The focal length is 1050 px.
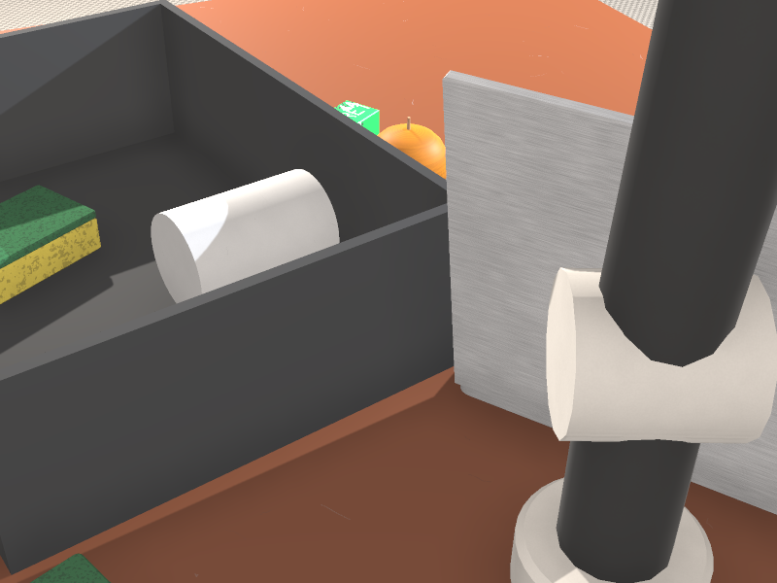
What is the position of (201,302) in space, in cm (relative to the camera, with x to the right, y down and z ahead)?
(-9.3, 0.6, 52.6)

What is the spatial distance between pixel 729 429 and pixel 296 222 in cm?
34.0

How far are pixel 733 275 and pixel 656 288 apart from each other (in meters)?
0.028

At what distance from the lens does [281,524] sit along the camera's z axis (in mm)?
566

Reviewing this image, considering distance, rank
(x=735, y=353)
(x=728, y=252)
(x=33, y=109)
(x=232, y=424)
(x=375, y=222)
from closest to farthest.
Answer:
(x=728, y=252)
(x=735, y=353)
(x=232, y=424)
(x=375, y=222)
(x=33, y=109)

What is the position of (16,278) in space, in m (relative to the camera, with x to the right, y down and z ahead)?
(-0.254, -0.009, 0.719)

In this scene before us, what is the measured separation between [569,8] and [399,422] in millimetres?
736

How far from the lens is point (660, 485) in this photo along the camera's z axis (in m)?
0.458

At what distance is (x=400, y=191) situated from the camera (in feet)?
2.178

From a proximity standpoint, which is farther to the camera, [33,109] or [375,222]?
[33,109]

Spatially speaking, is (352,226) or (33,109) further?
(33,109)

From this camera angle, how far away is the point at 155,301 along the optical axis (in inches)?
28.51

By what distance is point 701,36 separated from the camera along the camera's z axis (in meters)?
0.325

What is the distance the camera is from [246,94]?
79.3cm

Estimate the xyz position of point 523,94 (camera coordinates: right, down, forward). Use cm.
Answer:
(6.2, -9.0, 48.4)

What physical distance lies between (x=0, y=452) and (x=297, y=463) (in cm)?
17.2

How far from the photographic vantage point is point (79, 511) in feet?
1.776

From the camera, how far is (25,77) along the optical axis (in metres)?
0.826

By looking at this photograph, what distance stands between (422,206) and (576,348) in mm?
251

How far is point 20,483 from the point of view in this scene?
50.9 centimetres

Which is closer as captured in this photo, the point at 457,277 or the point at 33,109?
the point at 457,277

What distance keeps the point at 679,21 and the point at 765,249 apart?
169 millimetres

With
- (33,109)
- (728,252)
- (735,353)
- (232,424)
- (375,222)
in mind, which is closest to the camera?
(728,252)
